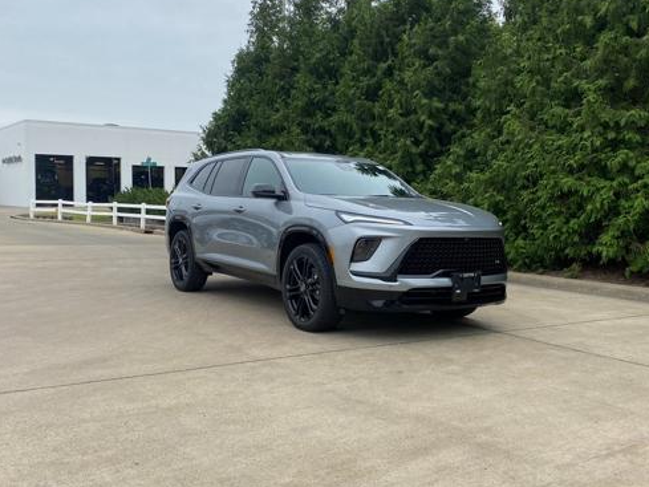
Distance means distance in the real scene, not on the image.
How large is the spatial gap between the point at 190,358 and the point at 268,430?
1.91 metres

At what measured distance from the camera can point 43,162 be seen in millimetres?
52735

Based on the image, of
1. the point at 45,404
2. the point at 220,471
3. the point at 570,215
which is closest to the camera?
the point at 220,471

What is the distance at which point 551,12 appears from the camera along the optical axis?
1199 cm

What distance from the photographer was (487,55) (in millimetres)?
12879

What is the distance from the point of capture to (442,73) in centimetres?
1429

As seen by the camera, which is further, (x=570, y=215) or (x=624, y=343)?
(x=570, y=215)

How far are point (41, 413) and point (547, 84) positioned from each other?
31.7 ft

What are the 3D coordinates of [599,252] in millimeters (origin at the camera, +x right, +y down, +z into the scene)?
(4167, 140, 10789)

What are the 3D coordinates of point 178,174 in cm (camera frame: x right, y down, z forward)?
(-1172, -555, 5752)

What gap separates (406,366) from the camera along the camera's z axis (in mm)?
5685

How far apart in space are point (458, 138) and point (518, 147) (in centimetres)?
275

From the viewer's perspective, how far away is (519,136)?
11432 mm

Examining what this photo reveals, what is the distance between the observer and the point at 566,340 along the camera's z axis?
6791mm

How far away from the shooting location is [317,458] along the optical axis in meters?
3.80

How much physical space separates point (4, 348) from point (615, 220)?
311 inches

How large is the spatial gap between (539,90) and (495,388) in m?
7.60

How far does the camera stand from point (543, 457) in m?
3.85

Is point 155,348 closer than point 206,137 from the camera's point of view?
Yes

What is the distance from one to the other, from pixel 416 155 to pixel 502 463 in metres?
11.2

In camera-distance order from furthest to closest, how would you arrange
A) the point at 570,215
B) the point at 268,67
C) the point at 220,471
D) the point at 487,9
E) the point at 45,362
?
the point at 268,67
the point at 487,9
the point at 570,215
the point at 45,362
the point at 220,471

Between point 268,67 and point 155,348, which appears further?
point 268,67

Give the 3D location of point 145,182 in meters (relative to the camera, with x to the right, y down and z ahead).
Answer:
(-14.19, -4.84, 56.81)
